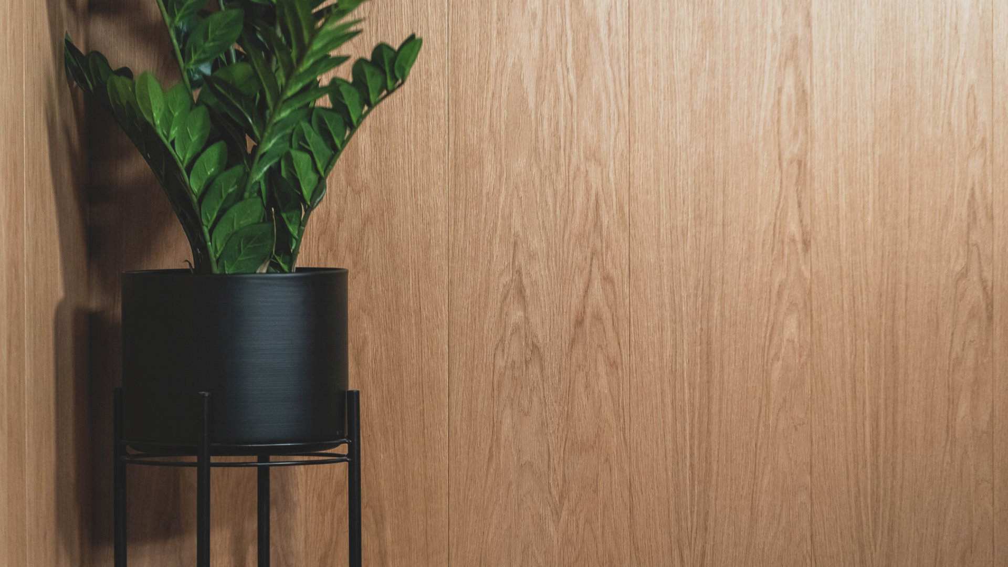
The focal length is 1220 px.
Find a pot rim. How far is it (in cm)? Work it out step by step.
Location: (241, 275)
Endpoints: (122, 273), (346, 271)
Size in pixels = √((346 − 122)² + (273 − 271)²) = 224 px
Actual size ≈ 26.3 cm
Depth = focal length × actual size ÷ size in pixels = 1220 × 26.3 ÷ 224 = 143.2 cm
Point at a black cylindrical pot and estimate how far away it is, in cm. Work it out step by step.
Location: (235, 357)
Endpoints: (124, 361), (346, 353)
Size in pixels = √((346 − 124)² + (361 − 353)²) = 222 px
Actual size ≈ 24.3 cm
Depth = focal length × actual size ÷ size in pixels = 1220 × 24.3 ÷ 222 = 133.5 cm
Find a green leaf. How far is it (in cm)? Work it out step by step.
Location: (263, 74)
Endpoints: (248, 40), (275, 103)
Size in pixels = √((275 − 248)² + (103 − 40)²) = 69 px
Actual size ≈ 7.3 cm
Depth = focal length × actual size ÷ size in pixels = 1220 × 7.3 ÷ 69 = 129.1 cm
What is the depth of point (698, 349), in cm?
172.6
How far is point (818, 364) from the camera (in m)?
1.750
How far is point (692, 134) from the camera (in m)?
1.722
